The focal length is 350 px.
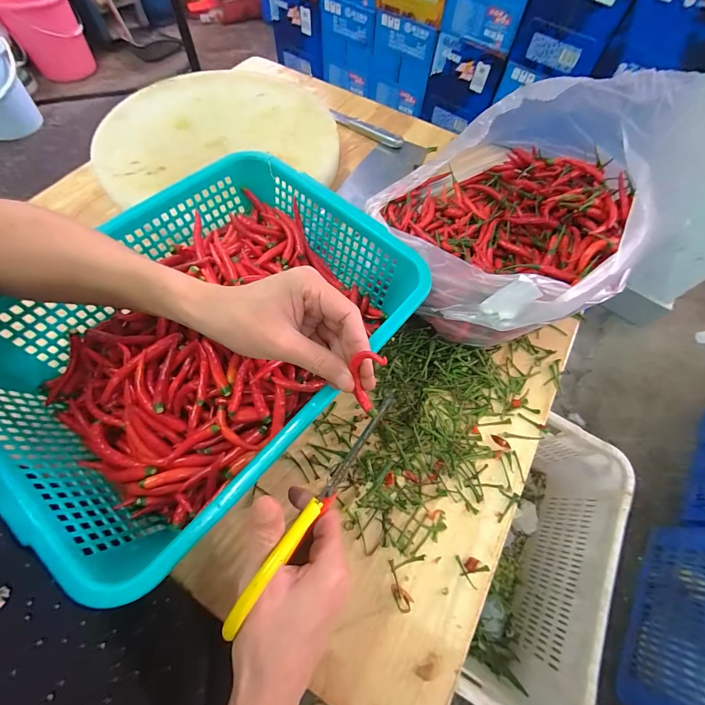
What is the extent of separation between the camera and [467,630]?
330 mm

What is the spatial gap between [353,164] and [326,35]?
105.8 cm

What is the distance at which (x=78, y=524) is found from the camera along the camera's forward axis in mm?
276

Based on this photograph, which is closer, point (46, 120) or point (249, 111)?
point (249, 111)

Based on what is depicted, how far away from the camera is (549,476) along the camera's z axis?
1.092 meters

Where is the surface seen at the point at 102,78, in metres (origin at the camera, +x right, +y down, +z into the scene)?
(-1.427, -1.579, 1.966)

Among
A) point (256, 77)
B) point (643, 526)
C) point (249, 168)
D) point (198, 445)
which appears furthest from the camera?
point (643, 526)

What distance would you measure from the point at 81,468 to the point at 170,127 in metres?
0.528

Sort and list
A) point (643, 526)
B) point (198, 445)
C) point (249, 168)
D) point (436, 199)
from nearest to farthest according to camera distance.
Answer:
point (198, 445) < point (249, 168) < point (436, 199) < point (643, 526)

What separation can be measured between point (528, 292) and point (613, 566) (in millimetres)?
782

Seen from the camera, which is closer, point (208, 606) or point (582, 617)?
point (208, 606)

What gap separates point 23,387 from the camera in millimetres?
367

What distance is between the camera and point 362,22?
3.672ft

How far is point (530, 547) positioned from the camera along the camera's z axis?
1.022 meters

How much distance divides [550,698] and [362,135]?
116.4 centimetres

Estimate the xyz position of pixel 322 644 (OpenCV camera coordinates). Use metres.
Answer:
(-0.020, 0.204, 0.257)

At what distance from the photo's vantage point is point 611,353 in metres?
1.295

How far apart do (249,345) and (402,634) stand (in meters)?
0.295

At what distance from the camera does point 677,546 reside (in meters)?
0.965

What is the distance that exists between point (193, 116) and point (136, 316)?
15.36 inches

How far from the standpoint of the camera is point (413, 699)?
1.015ft

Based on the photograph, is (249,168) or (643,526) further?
(643,526)

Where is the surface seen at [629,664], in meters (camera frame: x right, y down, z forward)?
(0.718, 0.800, 0.923)
